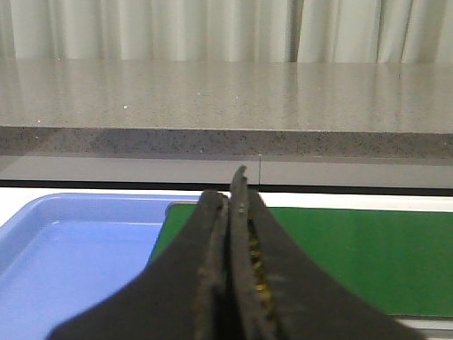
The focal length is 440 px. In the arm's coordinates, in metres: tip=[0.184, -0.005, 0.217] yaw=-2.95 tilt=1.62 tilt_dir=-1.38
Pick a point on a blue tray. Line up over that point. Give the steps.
Blue tray: at (53, 253)
Going straight down, the gripper lands: below the image
Offset right in the image ≈ -0.179 m
Offset up in the image ≈ 0.299 m
Image right, in the arm's axes = (cos(yaw), sin(yaw)) = (cos(-2.95), sin(-2.95)) = (-0.982, -0.190)
Image up, in the arm's axes = (-sin(yaw), cos(yaw)) = (0.190, -0.982)
Move = offset right × image right + offset up × image up = -0.179 × (-0.982, -0.190) + 0.299 × (0.190, -0.982) = (0.233, -0.260) m
Target = tip + move = (0.184, -0.005) + (0.233, -0.260) = (0.417, -0.265) m
Length of the move = √(0.233² + (-0.260)²) = 0.349 m
Lined up to begin with (within 0.02 m)? 0.349 ≥ 0.02, so no
